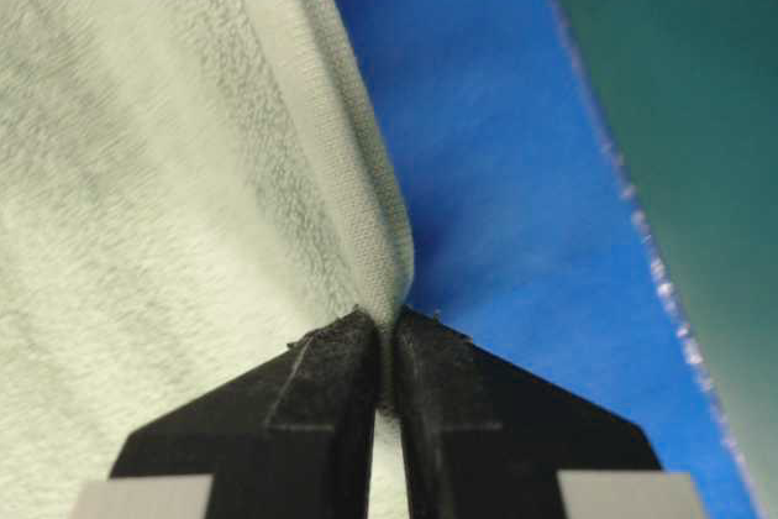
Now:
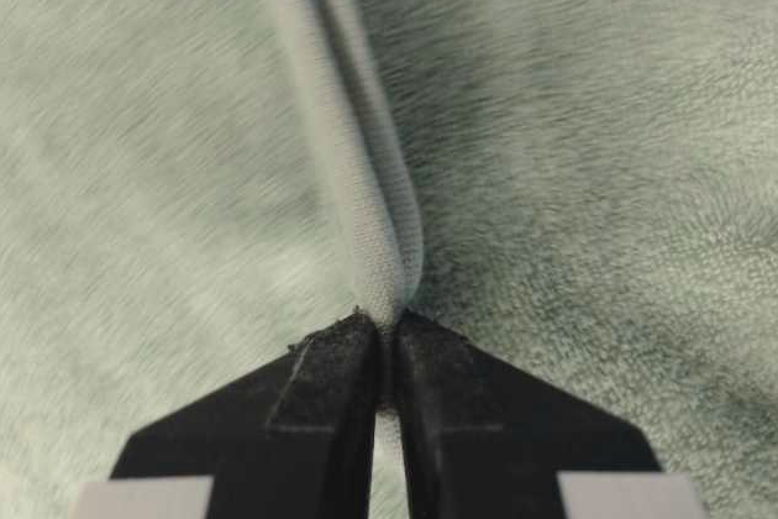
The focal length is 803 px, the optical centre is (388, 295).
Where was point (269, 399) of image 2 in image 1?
on the gripper
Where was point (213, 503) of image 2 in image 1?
on the gripper
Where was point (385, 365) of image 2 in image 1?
on the gripper
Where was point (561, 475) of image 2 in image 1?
on the gripper
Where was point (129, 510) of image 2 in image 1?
on the gripper
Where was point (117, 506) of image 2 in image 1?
on the gripper
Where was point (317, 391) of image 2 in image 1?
on the gripper
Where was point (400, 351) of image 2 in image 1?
on the gripper
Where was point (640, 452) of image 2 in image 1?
on the gripper
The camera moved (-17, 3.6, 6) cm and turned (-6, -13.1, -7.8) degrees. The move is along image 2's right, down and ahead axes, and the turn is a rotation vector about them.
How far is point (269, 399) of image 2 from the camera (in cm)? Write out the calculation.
In image 1: it moves with the camera, so can't triangulate
Depth ≈ 10.0 cm
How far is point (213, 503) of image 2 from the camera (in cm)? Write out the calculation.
In image 1: it moves with the camera, so can't triangulate
Depth ≈ 7.8 cm
